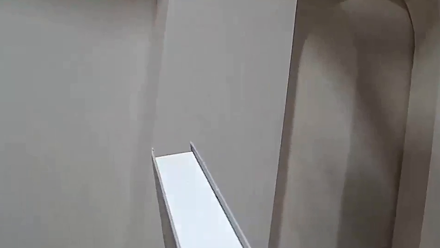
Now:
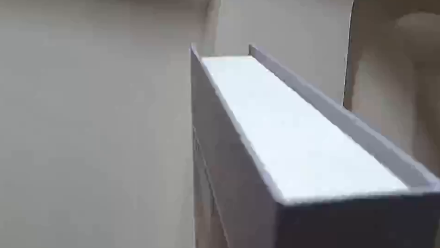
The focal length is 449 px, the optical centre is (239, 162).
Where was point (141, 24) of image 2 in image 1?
[92, 2]
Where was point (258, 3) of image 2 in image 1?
out of view
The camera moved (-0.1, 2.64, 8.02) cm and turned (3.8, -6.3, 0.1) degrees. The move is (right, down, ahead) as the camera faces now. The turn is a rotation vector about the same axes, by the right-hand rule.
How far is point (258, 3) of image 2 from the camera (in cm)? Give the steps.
Match in image 1: out of view, so can't triangulate
Depth by eye ~ 152.7 cm
